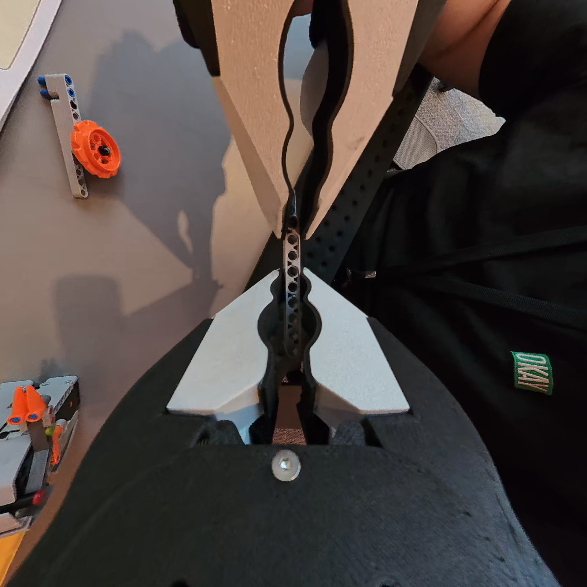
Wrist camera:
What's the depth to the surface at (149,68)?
About 21.7 centimeters
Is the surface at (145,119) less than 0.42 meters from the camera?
Yes
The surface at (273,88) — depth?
About 8.0 centimeters
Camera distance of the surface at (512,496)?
About 22.1 centimeters
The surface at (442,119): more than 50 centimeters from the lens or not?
Yes
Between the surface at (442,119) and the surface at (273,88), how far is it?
About 158.0 centimeters
